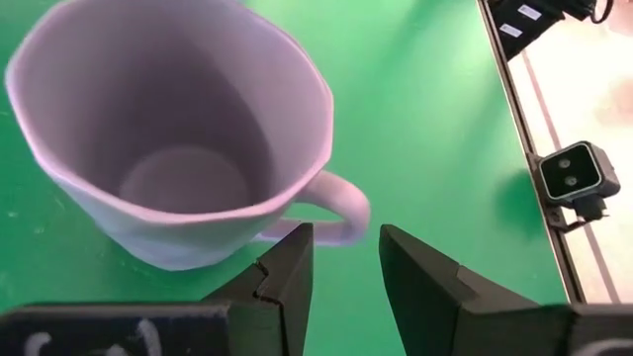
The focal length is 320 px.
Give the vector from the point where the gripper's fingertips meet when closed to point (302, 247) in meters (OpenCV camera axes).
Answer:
(-0.015, -0.001, -0.025)

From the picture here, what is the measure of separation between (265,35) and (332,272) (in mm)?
147

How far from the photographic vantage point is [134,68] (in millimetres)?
125

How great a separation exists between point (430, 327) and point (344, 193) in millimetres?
59

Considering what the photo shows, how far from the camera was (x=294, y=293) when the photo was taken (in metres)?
0.069

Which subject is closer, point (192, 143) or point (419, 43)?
point (192, 143)

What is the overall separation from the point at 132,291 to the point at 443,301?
15.6 centimetres

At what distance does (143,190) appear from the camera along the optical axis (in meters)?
0.173

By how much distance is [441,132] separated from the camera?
1.050ft

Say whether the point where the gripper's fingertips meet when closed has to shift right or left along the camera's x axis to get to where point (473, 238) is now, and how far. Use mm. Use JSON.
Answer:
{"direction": "right", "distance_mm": 122}

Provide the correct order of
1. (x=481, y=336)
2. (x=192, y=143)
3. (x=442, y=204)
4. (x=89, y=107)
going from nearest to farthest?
(x=481, y=336) < (x=89, y=107) < (x=192, y=143) < (x=442, y=204)

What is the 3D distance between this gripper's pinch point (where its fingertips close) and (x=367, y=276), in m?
0.120

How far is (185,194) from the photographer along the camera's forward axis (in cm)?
18.2

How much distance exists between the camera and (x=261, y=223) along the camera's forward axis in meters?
0.106

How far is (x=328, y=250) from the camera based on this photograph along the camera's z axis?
0.702ft

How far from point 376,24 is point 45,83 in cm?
33.8

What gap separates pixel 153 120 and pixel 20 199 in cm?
7.7

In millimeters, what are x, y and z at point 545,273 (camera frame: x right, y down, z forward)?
(204, 83, 286)

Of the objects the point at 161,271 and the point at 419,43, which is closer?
the point at 161,271

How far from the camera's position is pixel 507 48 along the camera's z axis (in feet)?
2.056

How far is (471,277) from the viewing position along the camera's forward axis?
68 millimetres

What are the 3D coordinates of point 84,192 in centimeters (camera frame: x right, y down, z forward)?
(-5.9, 0.3, 7.9)

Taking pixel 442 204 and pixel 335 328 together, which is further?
pixel 442 204

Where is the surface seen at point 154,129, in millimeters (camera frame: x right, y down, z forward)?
(-84, -27, 163)

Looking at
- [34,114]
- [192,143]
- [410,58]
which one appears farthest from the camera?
[410,58]

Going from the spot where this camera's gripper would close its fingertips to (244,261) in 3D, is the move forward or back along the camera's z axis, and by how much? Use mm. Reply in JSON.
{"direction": "forward", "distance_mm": 77}

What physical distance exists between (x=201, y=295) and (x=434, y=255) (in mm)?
136
